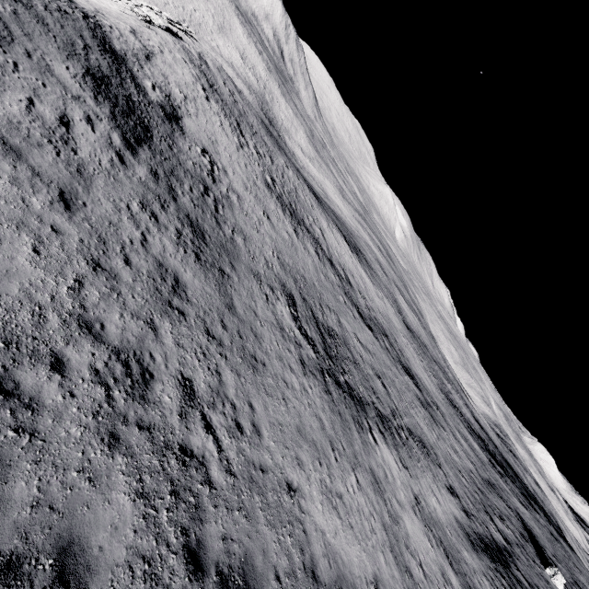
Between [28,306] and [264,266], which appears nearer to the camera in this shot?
[28,306]

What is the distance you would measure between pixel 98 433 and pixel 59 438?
2.35ft

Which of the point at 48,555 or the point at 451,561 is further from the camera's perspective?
the point at 451,561

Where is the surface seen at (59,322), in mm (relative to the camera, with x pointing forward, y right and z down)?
(6922, -5527, 660)

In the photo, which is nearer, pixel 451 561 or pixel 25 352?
pixel 25 352

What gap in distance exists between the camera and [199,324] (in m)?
10.7

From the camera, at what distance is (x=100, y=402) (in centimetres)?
667

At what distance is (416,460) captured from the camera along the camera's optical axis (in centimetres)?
1988

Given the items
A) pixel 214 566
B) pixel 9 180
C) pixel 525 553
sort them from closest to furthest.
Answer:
pixel 214 566, pixel 9 180, pixel 525 553

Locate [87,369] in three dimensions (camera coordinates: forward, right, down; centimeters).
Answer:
(686, -482, 175)

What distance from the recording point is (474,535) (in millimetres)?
20312

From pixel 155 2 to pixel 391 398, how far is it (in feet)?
308

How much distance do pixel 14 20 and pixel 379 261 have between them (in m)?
74.2

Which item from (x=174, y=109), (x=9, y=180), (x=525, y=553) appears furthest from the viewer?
(x=525, y=553)

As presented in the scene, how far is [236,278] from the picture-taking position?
47.8 feet

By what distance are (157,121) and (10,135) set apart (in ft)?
30.3

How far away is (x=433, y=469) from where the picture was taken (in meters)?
21.6

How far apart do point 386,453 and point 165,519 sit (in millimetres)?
13969

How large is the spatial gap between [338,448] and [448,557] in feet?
31.8

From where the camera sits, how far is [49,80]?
11.0 metres

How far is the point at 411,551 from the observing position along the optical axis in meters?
13.3

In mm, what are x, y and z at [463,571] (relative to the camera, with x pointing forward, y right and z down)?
(15914, 9126, 14994)

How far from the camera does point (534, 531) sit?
112 feet
